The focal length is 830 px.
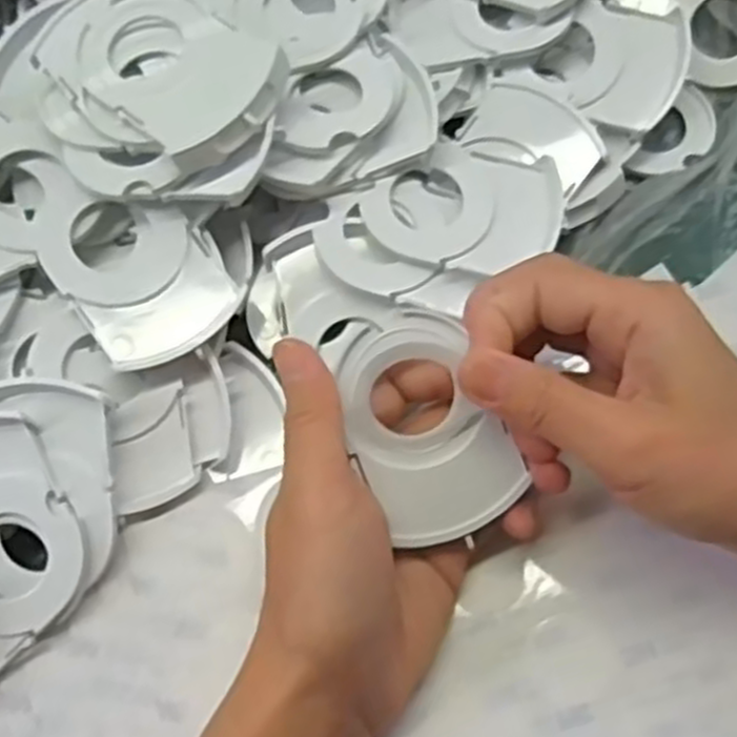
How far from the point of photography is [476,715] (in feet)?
0.921

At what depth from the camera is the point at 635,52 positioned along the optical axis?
365 mm

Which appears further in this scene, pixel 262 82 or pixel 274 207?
pixel 274 207

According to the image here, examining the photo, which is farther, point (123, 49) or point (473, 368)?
point (123, 49)

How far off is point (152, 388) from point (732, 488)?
20.9 cm

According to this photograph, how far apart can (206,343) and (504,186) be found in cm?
13.5

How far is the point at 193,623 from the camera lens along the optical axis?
303mm

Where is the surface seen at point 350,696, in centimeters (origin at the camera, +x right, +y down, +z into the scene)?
(-0.5, 9.9, 24.4)

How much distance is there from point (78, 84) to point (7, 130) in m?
0.034

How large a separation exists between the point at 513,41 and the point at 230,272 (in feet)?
0.516

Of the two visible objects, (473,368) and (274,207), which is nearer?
(473,368)

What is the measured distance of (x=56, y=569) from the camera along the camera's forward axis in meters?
0.298

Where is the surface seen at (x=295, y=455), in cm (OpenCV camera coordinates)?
(-2.1, 2.7, 25.6)

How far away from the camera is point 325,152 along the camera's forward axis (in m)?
0.334

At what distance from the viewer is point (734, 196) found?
1.157ft

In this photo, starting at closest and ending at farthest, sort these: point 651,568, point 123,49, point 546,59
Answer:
point 651,568 → point 123,49 → point 546,59

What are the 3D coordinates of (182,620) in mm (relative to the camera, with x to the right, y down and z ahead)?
(-67, 93, 304)

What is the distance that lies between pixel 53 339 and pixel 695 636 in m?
0.256

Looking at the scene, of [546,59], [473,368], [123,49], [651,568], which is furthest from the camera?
[546,59]

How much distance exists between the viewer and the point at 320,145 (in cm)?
33.2

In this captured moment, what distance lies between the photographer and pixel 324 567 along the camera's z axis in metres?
0.240

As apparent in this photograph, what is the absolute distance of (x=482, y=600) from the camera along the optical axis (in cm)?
29.6

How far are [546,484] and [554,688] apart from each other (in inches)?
2.88
